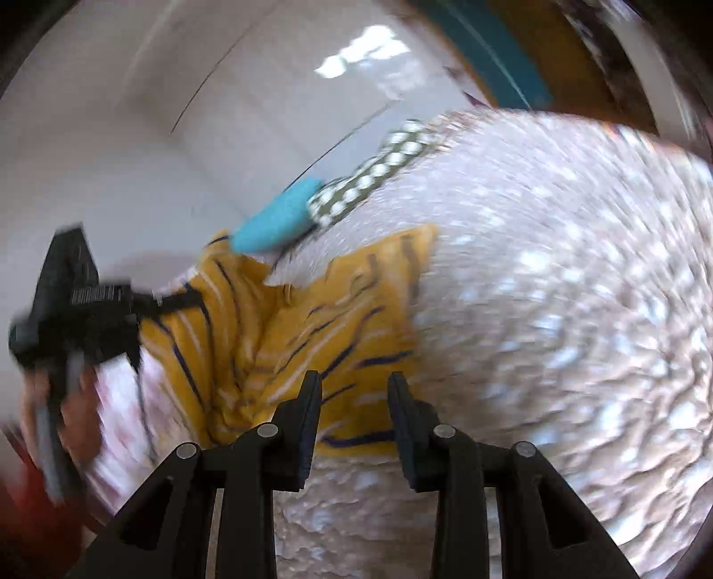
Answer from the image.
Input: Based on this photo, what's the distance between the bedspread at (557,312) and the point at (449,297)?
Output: Just about 9.2 cm.
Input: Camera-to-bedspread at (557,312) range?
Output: 12.5 cm.
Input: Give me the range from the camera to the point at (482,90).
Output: Its depth is about 181.3 cm.
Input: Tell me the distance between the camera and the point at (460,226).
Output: The point at (460,226) sits about 26.6 cm away.
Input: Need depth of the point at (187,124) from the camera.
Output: The camera is 177.5 cm from the point at (187,124).
